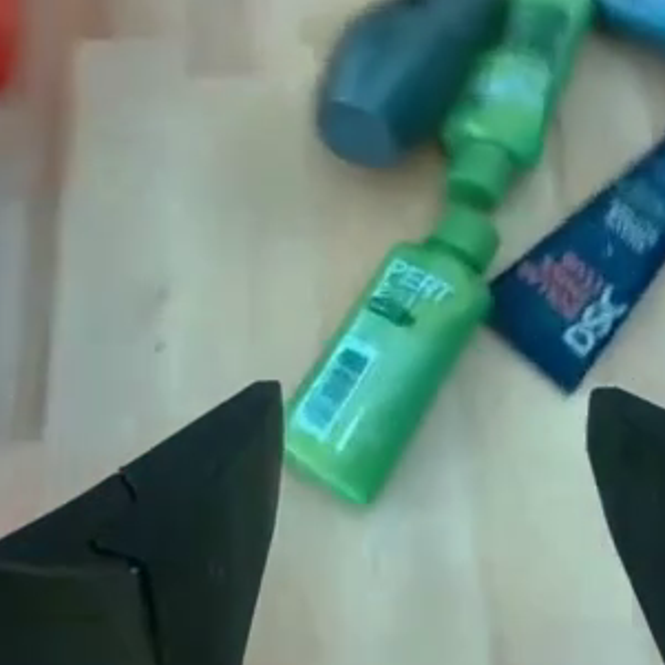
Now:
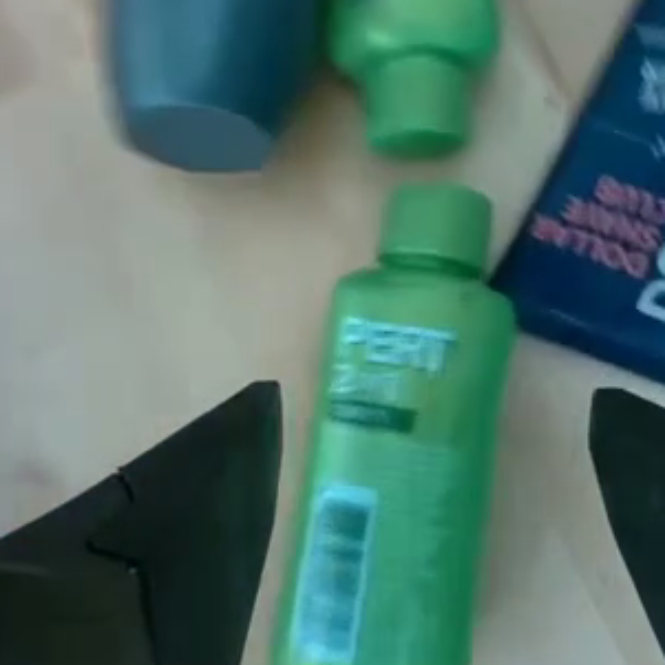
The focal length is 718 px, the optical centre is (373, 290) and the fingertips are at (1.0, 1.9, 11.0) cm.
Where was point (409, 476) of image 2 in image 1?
[400, 349]
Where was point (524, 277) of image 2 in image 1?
[503, 293]
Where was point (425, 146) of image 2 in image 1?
[476, 197]
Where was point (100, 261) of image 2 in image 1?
[252, 195]
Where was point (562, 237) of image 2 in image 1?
[533, 279]
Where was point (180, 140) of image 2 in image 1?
[345, 131]
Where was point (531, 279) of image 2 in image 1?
[506, 296]
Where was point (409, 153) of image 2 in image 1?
[466, 198]
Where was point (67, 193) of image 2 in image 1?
[250, 148]
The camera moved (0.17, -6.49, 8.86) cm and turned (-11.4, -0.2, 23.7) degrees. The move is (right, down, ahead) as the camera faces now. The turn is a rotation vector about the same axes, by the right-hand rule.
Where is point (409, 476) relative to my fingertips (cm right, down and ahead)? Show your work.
In image 1: (400, 349)
Lens distortion: small
Corrected for the turn = (400, 349) rotated by (11.4, 0.2, -23.7) degrees = (395, 193)
Disparity in y = 193 − 476 = -283 px
Pixels from centre = 193 − 290 = -97 px
Depth = (focal length × move down − pixels from centre × move ahead) ÷ disparity = (718 × (-6.49) − (-97) × 8.86) ÷ (-283) = (-4659.82 − (-859.42)) ÷ (-283) = -3800.4 ÷ (-283) = 13.4 cm
Right of the camera = (x − centre x) × depth ÷ focal length = (409 − 373) × 13.4 ÷ 718 = 0.7 cm
Down from the camera = (y − centre y) × depth ÷ focal length = (476 − 290) × 13.4 ÷ 718 = 3.5 cm
Offset = (right, down, depth) − fingertips = (0.7, 3.5, 13.4) − (1.0, 1.9, 11.0) = (-0.3, 1.6, 2.4) cm
Would the fingertips close on that exact spot? no
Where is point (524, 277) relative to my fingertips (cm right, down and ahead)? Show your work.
In image 1: (503, 293)
Lens distortion: small
Corrected for the turn = (503, 293) rotated by (11.4, 0.2, -23.7) degrees = (469, 97)
Disparity in y = 97 − 277 = -180 px
Pixels from centre = 97 − 290 = -193 px
Depth = (focal length × move down − pixels from centre × move ahead) ÷ disparity = (718 × (-6.49) − (-193) × 8.86) ÷ (-180) = (-4659.82 − (-1709.98)) ÷ (-180) = -2949.84 ÷ (-180) = 16.4 cm
Right of the camera = (x − centre x) × depth ÷ focal length = (524 − 373) × 16.4 ÷ 718 = 3.4 cm
Down from the camera = (y − centre y) × depth ÷ focal length = (277 − 290) × 16.4 ÷ 718 = -0.3 cm
Offset = (right, down, depth) − fingertips = (3.4, -0.3, 16.4) − (1.0, 1.9, 11.0) = (2.4, -2.2, 5.4) cm
Would the fingertips close on that exact spot? no
